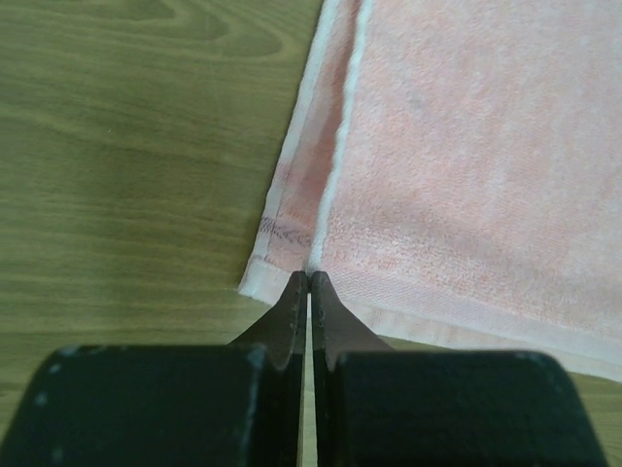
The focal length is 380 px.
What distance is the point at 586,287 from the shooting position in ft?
0.874

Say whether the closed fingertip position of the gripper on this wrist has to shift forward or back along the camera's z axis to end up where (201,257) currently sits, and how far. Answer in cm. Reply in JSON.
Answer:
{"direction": "forward", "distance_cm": 2.5}

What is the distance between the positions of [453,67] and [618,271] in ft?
0.665

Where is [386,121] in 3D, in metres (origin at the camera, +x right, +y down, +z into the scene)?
(0.040, -0.059, 0.202)

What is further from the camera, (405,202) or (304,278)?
(405,202)

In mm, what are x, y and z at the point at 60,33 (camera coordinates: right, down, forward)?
(-100, -79, 151)

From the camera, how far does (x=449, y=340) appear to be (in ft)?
0.755

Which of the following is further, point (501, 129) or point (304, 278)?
point (501, 129)

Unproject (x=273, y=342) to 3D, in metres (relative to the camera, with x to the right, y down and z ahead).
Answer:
(-0.008, 0.024, 0.080)

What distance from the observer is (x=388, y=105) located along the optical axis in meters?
0.202

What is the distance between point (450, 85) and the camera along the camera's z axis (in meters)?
0.215

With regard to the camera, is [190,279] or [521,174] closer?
[190,279]

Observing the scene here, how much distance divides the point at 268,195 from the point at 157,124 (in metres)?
0.058

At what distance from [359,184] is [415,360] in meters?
0.171

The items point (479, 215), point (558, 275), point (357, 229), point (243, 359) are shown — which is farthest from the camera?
point (558, 275)

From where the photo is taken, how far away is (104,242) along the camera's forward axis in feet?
0.527

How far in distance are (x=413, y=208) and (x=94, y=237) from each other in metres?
0.159

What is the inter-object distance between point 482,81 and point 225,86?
151 millimetres

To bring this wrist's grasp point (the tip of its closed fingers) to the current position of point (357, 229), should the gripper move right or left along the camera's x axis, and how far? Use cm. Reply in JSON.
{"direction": "right", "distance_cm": 2.6}

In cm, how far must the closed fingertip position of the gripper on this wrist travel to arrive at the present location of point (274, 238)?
4.1

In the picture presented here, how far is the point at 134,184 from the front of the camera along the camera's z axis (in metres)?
0.163

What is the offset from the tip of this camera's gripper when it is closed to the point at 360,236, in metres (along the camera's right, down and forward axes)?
(0.028, -0.015, 0.052)

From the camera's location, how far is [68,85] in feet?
0.501

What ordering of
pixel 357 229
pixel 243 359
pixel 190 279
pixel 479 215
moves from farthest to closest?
pixel 479 215
pixel 357 229
pixel 190 279
pixel 243 359

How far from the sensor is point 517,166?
237 millimetres

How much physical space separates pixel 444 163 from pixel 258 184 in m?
0.110

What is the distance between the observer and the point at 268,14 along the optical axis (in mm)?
178
